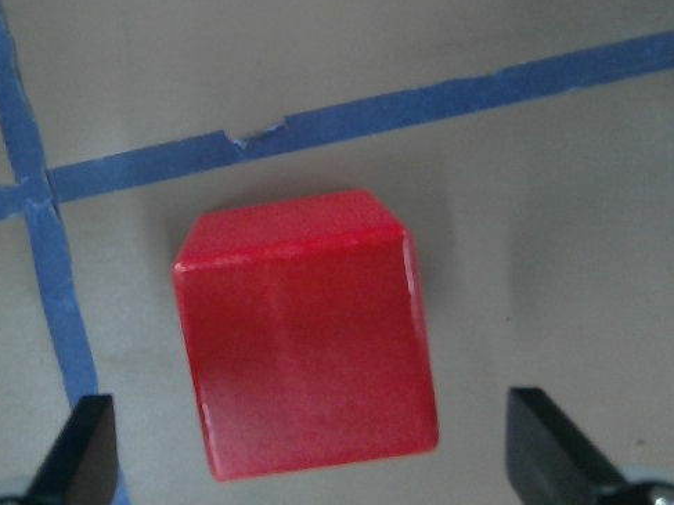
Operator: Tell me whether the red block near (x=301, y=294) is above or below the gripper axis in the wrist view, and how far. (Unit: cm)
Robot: Viewed through the wrist-mounted camera, the red block near (x=301, y=294) is displaced vertically from the gripper's boresight by 3.7 centimetres up.
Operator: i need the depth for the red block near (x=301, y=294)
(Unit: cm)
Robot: The estimated depth of the red block near (x=301, y=294) from the camera is 12.9 centimetres.
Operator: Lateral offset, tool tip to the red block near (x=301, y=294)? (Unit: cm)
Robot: In the left-right direction, the red block near (x=301, y=294) is displaced from the claw by 0.3 centimetres left.
